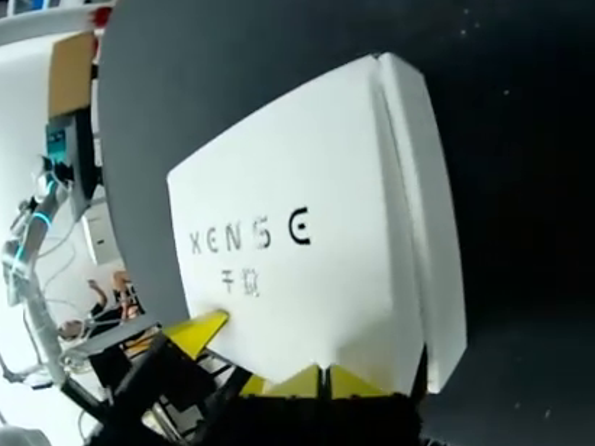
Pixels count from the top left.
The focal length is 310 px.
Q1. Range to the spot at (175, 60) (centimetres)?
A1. Approximately 27.8 cm

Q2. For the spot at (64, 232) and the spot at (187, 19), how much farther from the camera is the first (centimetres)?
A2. Approximately 206.5 cm

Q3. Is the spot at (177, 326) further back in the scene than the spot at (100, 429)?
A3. Yep

